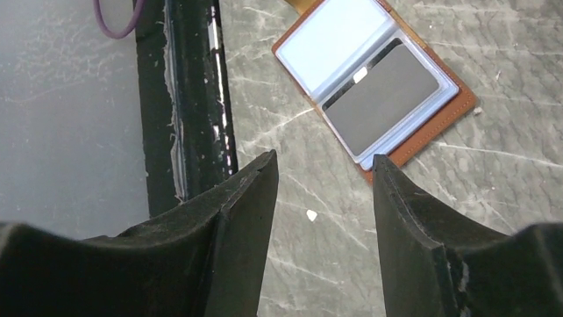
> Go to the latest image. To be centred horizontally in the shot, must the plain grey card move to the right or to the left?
left
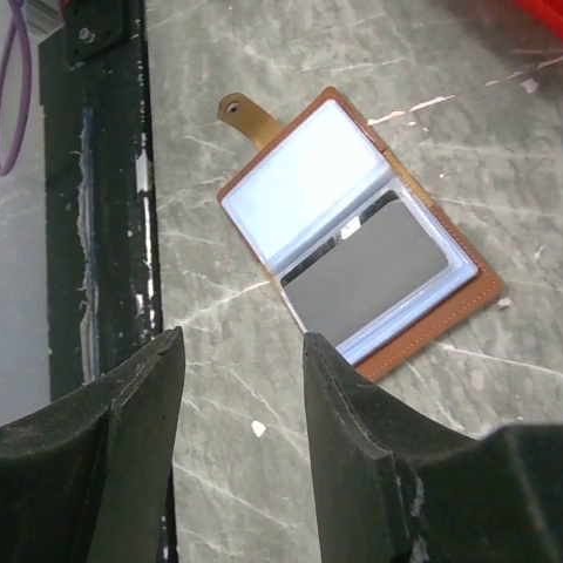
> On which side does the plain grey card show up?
right
